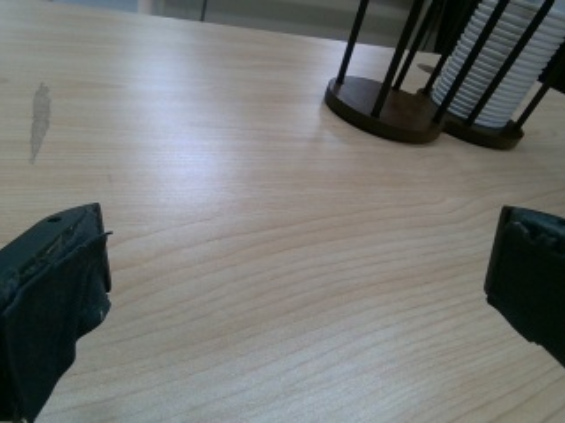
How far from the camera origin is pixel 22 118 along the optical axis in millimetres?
208

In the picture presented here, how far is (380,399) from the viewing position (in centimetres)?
13.7

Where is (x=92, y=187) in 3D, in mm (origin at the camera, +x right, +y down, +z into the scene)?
(-92, -12, 181)

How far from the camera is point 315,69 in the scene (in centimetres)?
41.3

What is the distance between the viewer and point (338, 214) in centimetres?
21.8

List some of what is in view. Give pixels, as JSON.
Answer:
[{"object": "holder", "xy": [385, 106]}]

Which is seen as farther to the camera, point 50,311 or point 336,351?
point 336,351

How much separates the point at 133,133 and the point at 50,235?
174 mm

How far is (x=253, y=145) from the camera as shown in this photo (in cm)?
25.3

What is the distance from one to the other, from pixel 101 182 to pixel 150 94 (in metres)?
0.111

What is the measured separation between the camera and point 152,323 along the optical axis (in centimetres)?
13.5

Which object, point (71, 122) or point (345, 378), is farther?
point (71, 122)

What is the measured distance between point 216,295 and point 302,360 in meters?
0.042

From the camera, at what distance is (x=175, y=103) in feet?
0.890

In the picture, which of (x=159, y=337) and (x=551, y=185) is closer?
(x=159, y=337)

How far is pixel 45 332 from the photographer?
0.062 meters

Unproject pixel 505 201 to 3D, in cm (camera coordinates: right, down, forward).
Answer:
(15.9, -0.7, 28.4)

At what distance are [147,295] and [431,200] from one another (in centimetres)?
19.2
